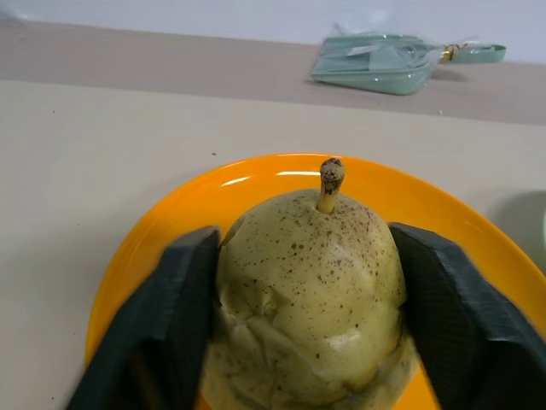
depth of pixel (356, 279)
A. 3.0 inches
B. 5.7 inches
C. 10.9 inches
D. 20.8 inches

A. 3.0 inches

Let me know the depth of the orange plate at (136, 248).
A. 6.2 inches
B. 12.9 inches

A. 6.2 inches

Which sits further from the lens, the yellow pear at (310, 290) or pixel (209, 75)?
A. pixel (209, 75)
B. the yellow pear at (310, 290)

A. pixel (209, 75)

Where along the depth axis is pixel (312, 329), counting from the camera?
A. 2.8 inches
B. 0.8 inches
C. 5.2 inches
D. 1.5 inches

A. 2.8 inches

